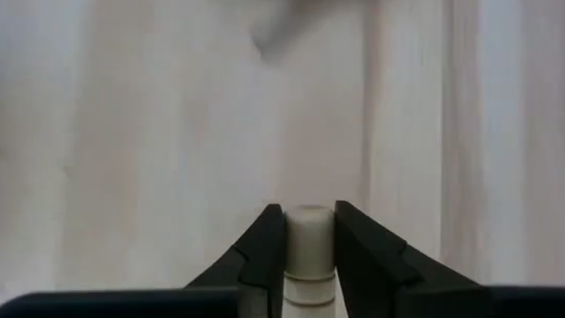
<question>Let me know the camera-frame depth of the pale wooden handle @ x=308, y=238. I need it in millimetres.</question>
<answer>Approximately 92 mm.</answer>
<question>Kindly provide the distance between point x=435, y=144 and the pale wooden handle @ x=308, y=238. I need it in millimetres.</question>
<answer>Approximately 136 mm.</answer>
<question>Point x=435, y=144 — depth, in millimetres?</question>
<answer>Approximately 197 mm.</answer>
